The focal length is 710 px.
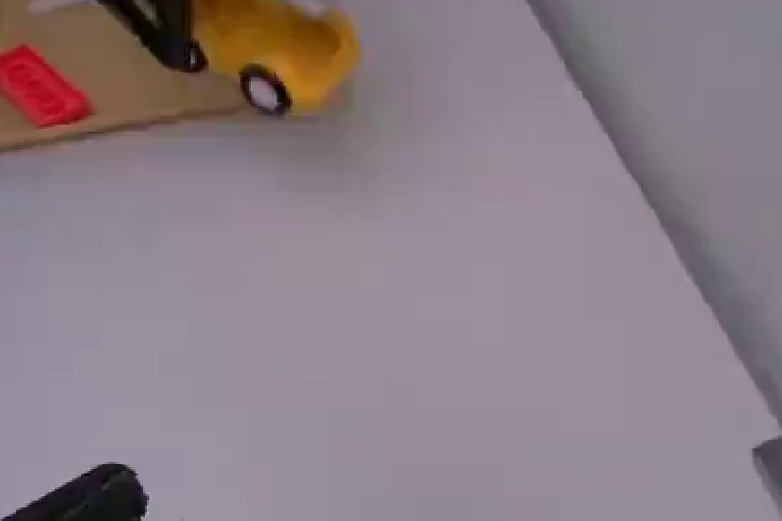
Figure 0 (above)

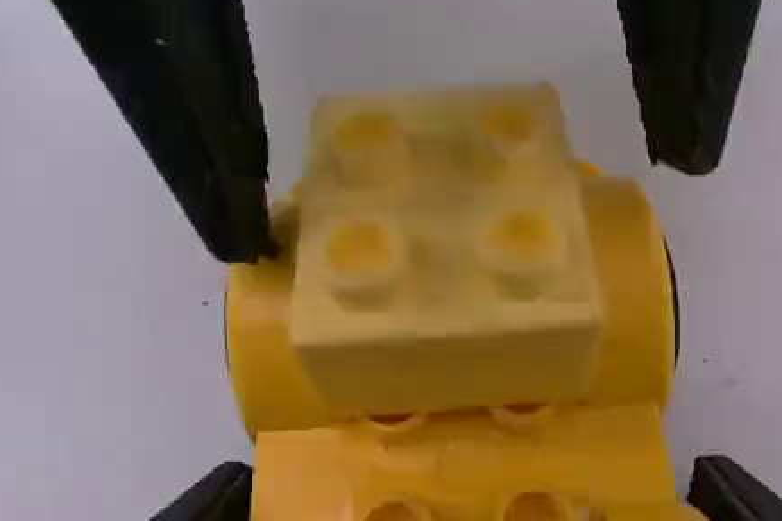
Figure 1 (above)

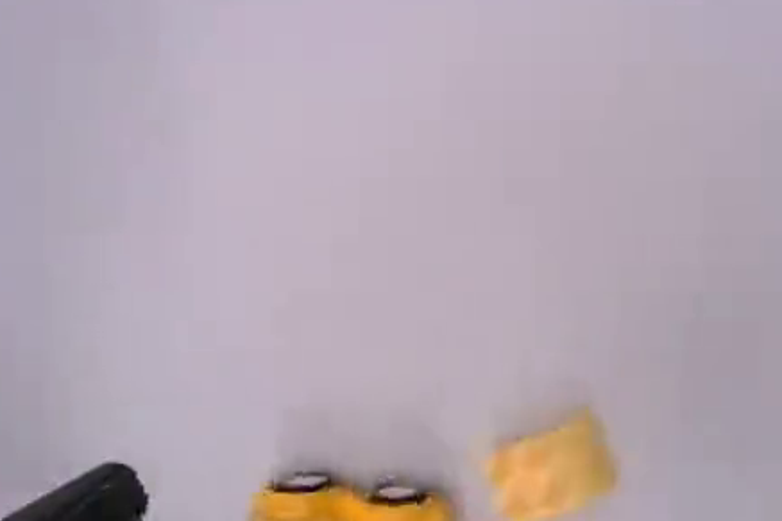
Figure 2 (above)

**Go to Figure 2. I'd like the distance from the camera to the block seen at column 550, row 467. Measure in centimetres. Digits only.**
28.7

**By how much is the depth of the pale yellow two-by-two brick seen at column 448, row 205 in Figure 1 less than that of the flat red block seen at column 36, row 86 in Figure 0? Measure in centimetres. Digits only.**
35.1

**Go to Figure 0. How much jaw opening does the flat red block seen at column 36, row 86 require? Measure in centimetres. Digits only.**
3.2

